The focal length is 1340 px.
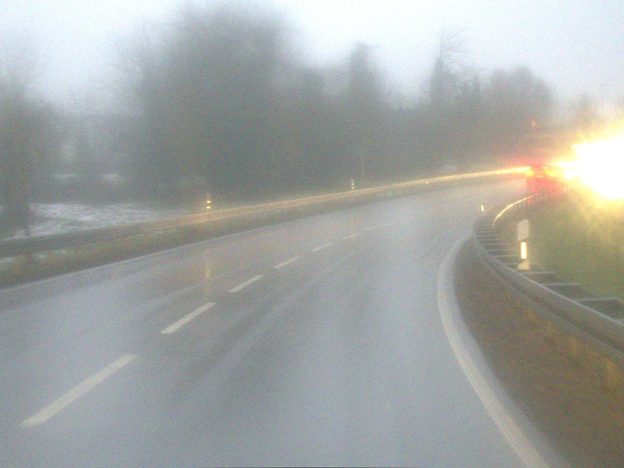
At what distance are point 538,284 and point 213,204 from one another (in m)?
26.1

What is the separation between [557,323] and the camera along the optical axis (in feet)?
48.6

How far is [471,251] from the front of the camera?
15.0 m

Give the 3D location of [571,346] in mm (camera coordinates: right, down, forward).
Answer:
(2977, 1284, 15336)

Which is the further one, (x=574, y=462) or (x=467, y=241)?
(x=467, y=241)

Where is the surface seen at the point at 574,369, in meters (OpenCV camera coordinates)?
(2.51, 1.29, 12.80)

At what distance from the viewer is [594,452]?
28.9ft

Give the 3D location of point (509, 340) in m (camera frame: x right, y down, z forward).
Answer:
(2.21, 1.19, 15.00)

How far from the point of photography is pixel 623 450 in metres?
8.77

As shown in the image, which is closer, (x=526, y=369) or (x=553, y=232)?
(x=526, y=369)

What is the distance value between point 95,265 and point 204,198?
1228 cm

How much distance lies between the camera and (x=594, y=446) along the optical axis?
899cm

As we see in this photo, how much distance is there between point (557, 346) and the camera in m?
14.9

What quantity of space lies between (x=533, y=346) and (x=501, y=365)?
6.61 ft

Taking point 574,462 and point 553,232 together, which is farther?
point 553,232

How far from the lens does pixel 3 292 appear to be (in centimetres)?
1979

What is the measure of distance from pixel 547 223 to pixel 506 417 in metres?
5.15

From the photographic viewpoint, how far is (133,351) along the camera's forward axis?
12.8m

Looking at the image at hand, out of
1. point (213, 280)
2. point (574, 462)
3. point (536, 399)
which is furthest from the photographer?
point (213, 280)

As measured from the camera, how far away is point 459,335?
15.8 metres

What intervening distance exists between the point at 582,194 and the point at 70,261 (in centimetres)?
1595

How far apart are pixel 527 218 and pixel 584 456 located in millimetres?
6325

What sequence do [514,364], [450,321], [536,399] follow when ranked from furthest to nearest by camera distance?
[450,321], [514,364], [536,399]
